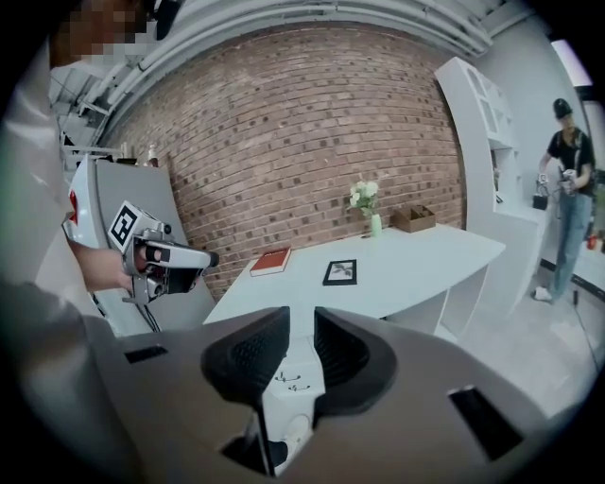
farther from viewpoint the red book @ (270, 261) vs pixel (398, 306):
the red book @ (270, 261)
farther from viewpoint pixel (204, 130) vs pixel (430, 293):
pixel (204, 130)
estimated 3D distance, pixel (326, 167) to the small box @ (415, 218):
0.605 m
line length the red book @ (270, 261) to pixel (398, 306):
0.586 m
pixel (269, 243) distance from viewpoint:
0.885 m
